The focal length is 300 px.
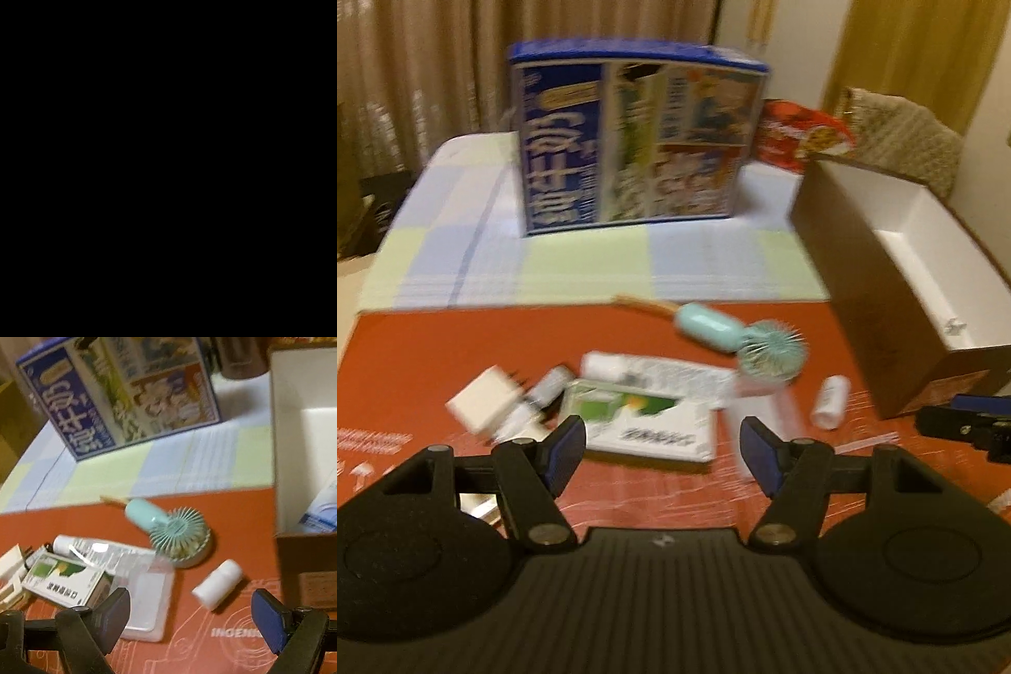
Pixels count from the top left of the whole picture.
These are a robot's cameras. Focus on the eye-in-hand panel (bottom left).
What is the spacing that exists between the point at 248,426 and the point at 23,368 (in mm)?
373

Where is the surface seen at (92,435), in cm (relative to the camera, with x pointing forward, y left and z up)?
(51.8, 13.2, 12.2)

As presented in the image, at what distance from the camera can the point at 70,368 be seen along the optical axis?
0.425 meters

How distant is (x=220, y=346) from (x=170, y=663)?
0.557 meters

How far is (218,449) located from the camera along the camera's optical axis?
0.451m

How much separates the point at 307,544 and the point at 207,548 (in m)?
0.158

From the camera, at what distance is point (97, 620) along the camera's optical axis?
0.320ft

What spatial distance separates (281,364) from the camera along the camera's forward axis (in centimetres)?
40.1

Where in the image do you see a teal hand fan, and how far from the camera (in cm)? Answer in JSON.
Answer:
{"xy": [174, 528], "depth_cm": 32.8}

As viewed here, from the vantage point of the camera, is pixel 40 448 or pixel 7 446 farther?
pixel 7 446

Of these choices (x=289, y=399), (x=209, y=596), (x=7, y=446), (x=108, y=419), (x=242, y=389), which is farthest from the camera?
(x=7, y=446)

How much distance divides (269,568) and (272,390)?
0.184 m

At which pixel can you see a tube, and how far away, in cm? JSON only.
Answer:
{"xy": [92, 550], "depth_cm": 37.2}

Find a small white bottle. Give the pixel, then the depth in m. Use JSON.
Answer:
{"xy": [218, 583], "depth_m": 0.275}

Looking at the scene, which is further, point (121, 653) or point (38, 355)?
point (38, 355)

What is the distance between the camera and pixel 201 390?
0.453m

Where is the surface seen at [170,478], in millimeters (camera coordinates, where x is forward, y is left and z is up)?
(441, -3, 38)

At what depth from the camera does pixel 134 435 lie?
20.43 inches

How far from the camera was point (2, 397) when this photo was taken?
1139 mm

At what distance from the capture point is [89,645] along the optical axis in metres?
0.073

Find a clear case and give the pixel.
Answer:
[150, 598]

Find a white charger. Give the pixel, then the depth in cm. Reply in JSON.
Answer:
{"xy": [7, 562], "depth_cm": 40.0}

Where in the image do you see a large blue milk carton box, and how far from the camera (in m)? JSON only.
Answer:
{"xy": [125, 375], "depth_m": 0.436}
